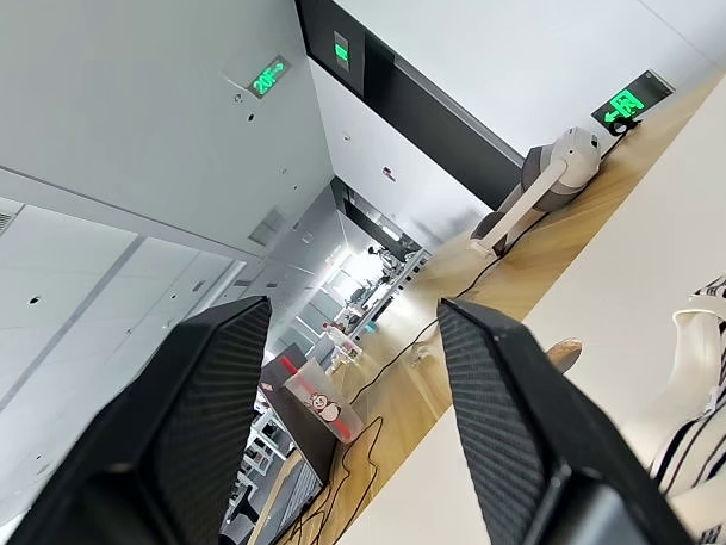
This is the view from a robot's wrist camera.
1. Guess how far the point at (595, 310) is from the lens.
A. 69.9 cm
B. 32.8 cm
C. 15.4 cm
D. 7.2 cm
B
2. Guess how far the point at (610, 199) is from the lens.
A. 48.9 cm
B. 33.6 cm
A
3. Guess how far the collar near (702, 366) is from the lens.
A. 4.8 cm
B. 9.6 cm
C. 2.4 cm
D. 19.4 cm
D
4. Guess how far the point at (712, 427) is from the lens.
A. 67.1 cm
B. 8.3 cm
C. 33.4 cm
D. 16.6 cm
D
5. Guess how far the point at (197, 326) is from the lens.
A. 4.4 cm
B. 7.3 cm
B
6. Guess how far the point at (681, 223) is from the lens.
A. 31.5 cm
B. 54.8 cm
A
